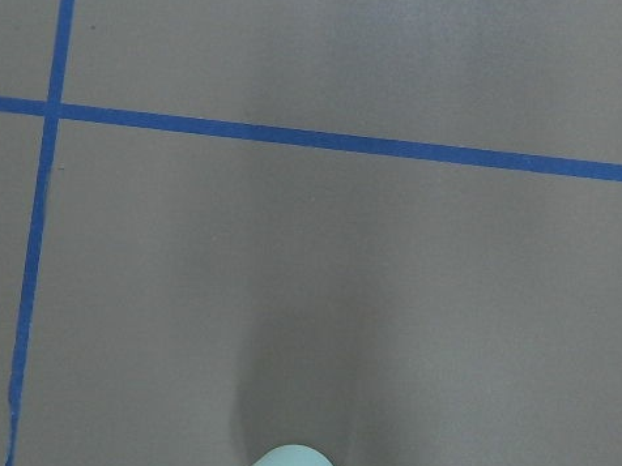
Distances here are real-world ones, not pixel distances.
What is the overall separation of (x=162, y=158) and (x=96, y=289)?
98 millimetres

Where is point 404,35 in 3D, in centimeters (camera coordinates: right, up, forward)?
(5.8, 12.3, 37.8)

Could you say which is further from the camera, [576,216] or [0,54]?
[0,54]

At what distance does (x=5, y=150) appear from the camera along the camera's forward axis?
413 millimetres

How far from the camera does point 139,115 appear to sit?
15.78 inches

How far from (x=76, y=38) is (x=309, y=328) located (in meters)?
0.248

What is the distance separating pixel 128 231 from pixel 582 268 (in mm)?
288

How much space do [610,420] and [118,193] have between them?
1.121 ft

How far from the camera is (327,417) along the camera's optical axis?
383 millimetres

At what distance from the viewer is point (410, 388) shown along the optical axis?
1.234ft

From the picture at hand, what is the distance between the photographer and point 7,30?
41.4cm

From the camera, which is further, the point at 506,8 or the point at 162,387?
the point at 162,387

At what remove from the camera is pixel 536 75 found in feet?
1.205

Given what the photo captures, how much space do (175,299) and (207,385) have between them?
6.0cm

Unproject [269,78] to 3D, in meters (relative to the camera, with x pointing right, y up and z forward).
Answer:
(-0.026, 0.099, 0.389)

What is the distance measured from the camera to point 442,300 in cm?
37.4

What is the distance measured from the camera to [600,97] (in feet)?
1.188

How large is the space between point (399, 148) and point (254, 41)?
0.116 m

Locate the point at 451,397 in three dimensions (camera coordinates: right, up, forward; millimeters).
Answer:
(87, -102, 373)

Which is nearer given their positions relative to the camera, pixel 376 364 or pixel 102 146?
pixel 376 364

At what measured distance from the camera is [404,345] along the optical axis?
0.377 meters
